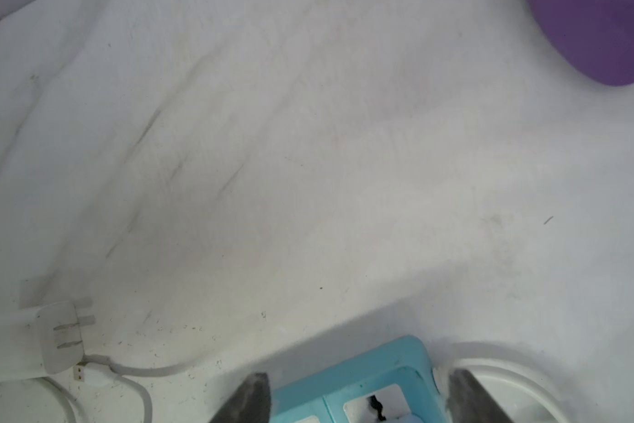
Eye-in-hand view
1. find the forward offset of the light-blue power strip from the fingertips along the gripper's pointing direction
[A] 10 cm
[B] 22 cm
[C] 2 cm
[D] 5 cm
[D] 5 cm
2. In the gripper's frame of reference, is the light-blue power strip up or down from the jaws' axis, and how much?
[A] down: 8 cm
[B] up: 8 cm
[A] down: 8 cm
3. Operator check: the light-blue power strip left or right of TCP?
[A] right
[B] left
[B] left
